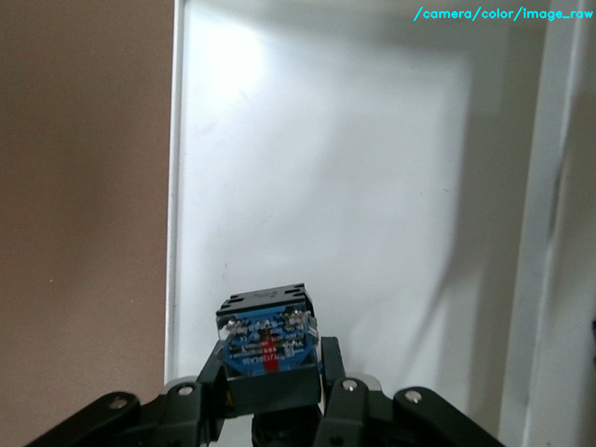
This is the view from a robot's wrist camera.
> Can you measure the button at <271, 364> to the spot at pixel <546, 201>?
Straight-line distance, the button at <271, 364> to the spot at pixel <546, 201>: 10.8 centimeters.
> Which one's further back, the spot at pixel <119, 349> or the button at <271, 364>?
Comparing how far the spot at pixel <119, 349> and the button at <271, 364> are from the camera, the farther is the spot at pixel <119, 349>.
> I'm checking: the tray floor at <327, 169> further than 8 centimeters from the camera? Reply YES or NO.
YES.
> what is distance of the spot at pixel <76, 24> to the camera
The estimated depth of the spot at pixel <76, 24> from the camera is 23.1 centimeters.
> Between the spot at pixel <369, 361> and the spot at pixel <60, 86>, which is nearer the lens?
Between the spot at pixel <369, 361> and the spot at pixel <60, 86>, the nearer to the camera turns out to be the spot at pixel <369, 361>.
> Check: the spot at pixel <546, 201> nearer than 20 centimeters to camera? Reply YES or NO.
YES.
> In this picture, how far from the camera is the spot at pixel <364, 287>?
Relative to the camera, the spot at pixel <364, 287> sits at a depth of 17.6 centimeters.
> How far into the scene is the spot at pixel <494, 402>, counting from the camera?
The camera sees the spot at pixel <494, 402> at a depth of 18.5 centimeters.
